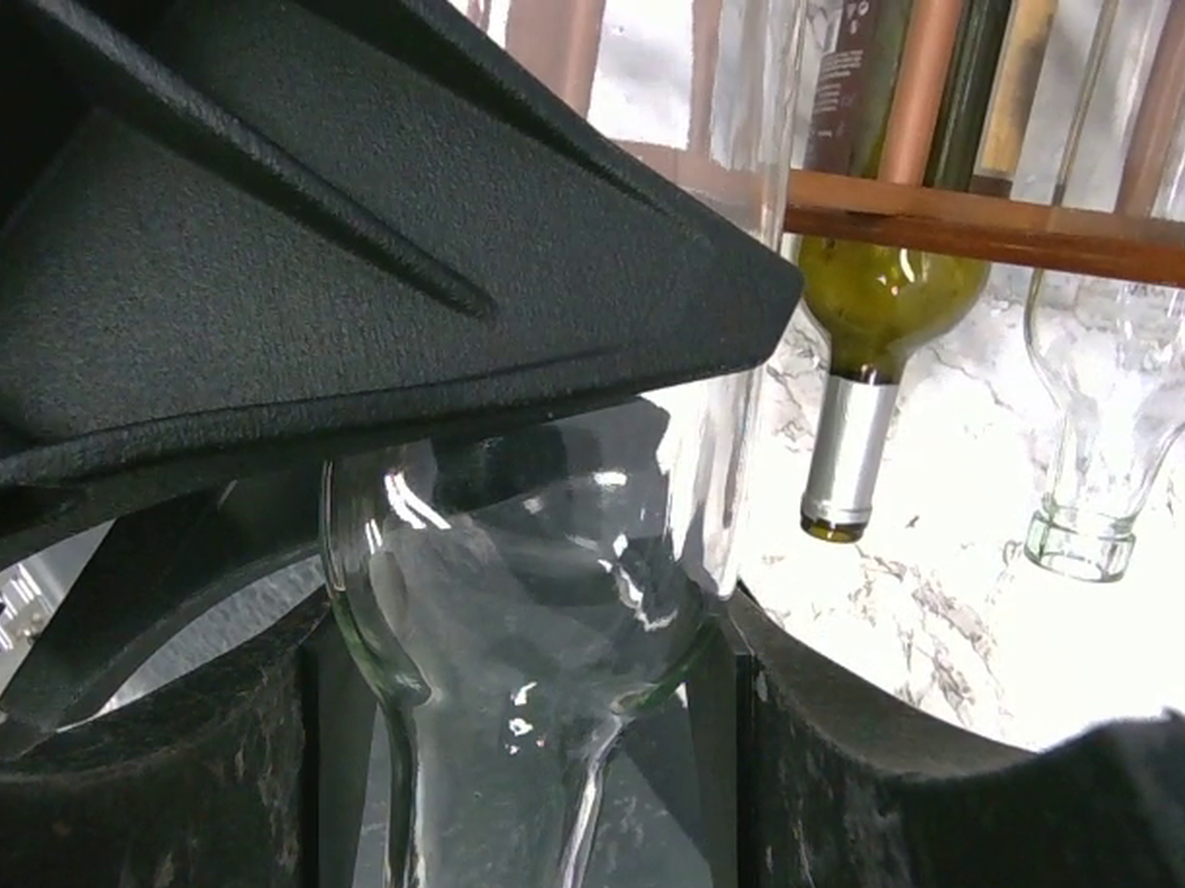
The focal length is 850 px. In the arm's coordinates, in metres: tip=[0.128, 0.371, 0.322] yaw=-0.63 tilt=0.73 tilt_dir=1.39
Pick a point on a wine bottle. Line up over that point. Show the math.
Wine bottle: pixel (888, 296)
Where the gripper would land: (539, 578)
Gap right in the picture ≈ 0.051 m
Gap up in the picture ≈ 0.044 m
Picture right, in the arm's axes = (cos(yaw), sin(yaw)) = (cos(-0.63), sin(-0.63)) = (0.808, -0.589)
Picture up, in the arm's axes = (-sin(yaw), cos(yaw)) = (0.589, 0.808)
Move = gap right * picture right + gap up * picture up = 0.051 * (0.808, -0.589) + 0.044 * (0.589, 0.808) = (0.067, 0.006) m
New position = tip + move = (0.128, 0.371) + (0.067, 0.006) = (0.195, 0.377) m
Distance to move = sqrt(0.067^2 + 0.006^2) = 0.067 m
Lined up to begin with (within 0.02 m)? 0.067 >= 0.02, so no
